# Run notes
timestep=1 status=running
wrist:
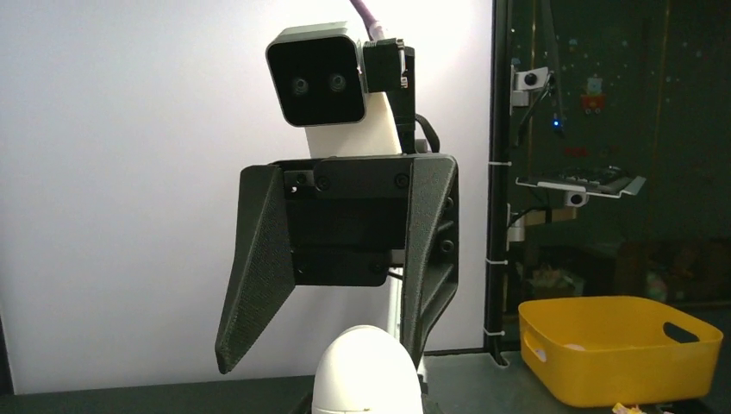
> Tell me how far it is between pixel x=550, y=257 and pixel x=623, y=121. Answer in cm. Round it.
about 106 centimetres
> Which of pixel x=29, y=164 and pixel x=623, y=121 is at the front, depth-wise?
pixel x=29, y=164
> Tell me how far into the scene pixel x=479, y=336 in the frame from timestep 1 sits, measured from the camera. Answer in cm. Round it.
about 83 centimetres
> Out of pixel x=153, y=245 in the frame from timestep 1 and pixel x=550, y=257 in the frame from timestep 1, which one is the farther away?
pixel x=550, y=257 in the frame from timestep 1
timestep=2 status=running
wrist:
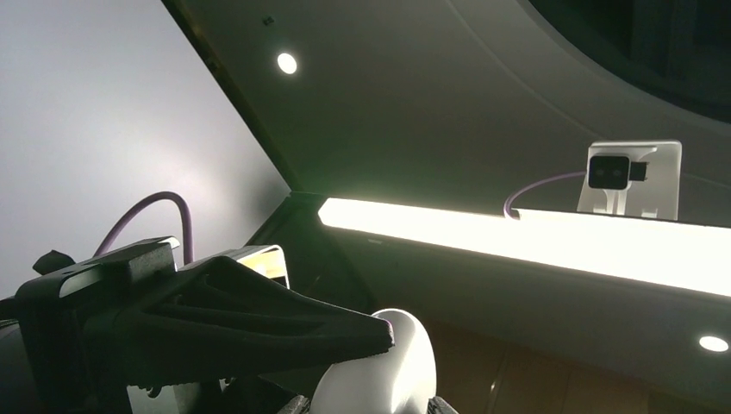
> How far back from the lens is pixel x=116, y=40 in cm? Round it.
about 55 centimetres
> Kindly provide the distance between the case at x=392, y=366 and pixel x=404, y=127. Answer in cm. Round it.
about 200 centimetres
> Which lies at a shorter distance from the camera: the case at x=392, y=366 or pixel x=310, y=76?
the case at x=392, y=366
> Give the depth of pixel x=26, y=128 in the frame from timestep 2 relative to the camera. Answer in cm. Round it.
about 47 centimetres
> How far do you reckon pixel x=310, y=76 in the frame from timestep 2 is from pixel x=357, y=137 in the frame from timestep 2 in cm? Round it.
about 44 centimetres
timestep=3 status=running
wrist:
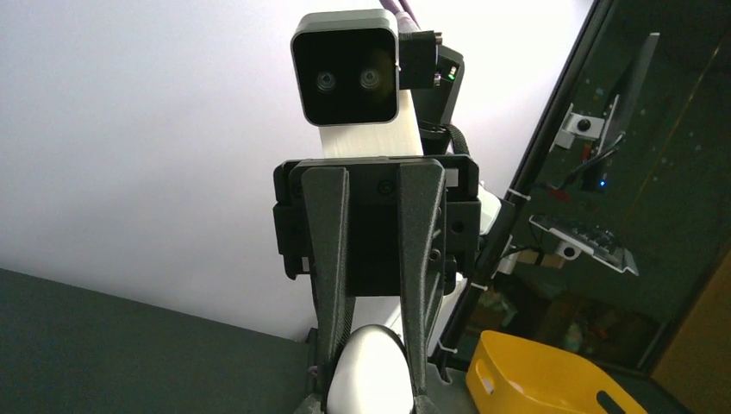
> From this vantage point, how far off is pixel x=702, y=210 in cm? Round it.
about 275 centimetres
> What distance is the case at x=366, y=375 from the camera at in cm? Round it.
about 10 centimetres
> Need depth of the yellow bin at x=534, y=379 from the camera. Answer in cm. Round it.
about 83 centimetres
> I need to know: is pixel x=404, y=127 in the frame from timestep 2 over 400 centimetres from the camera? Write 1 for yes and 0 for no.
0
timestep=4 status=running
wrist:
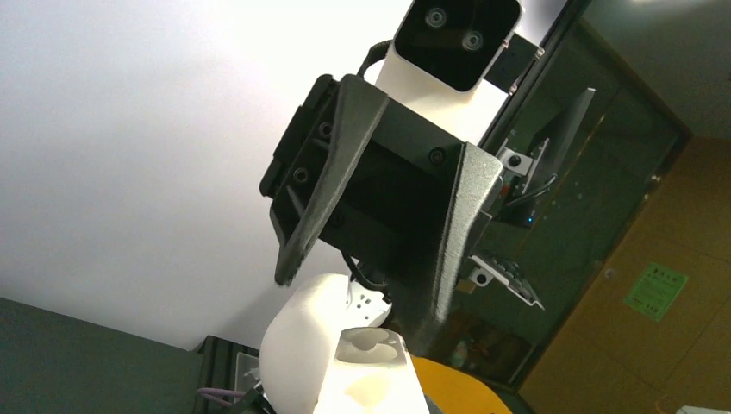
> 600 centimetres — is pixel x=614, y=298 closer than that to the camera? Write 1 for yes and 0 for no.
1
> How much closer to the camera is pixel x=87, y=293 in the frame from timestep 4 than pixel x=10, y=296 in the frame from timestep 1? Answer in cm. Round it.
15 centimetres
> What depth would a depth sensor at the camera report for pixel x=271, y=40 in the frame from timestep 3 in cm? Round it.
about 63 centimetres
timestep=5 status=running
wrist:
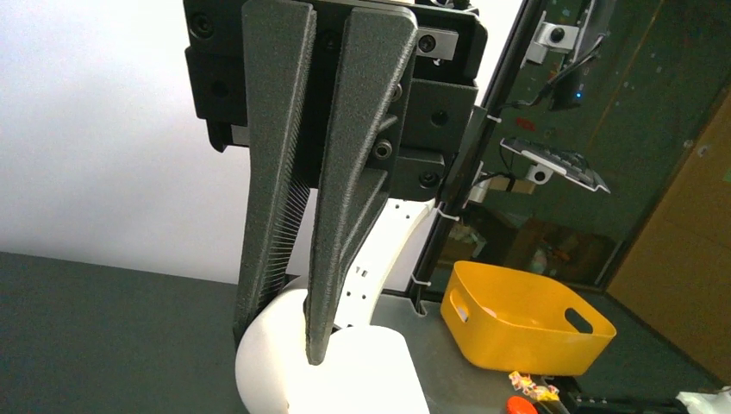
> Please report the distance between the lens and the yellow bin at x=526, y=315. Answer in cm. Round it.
about 87 centimetres
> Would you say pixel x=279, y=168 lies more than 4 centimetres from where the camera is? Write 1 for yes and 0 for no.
1
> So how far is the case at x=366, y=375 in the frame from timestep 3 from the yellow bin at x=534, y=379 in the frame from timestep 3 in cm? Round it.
about 88 centimetres
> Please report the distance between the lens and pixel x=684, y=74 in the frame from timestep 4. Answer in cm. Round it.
about 275 centimetres
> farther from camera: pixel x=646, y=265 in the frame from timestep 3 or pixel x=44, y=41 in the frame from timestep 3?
pixel x=646, y=265 in the frame from timestep 3
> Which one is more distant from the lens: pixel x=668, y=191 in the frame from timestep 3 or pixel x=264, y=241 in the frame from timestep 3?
pixel x=668, y=191 in the frame from timestep 3
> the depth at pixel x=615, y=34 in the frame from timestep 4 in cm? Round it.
about 266 centimetres
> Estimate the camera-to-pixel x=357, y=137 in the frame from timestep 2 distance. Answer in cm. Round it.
about 228 centimetres
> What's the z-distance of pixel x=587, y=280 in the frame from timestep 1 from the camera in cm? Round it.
about 280 centimetres
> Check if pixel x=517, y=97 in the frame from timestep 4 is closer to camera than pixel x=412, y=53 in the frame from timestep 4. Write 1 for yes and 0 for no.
0
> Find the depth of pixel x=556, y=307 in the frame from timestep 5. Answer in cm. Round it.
about 85 centimetres
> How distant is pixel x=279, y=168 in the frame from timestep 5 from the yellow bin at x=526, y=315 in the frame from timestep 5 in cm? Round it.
about 90 centimetres
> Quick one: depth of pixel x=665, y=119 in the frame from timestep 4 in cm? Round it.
about 320 centimetres
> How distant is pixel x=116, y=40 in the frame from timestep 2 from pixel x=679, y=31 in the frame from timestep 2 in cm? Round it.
about 196 centimetres
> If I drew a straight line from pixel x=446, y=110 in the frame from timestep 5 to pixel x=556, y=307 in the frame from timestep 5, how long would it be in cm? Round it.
about 86 centimetres
